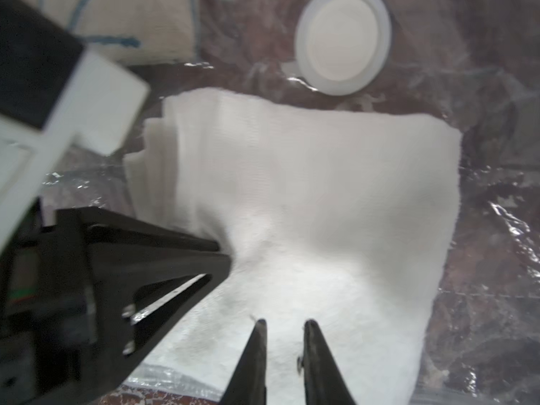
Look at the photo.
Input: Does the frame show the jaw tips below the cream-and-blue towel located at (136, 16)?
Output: Yes.
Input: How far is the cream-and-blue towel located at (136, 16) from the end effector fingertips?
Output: Around 21.6 cm to the cream-and-blue towel located at (136, 16).
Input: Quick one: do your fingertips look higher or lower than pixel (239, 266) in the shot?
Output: The fingertips are lower in the shot.
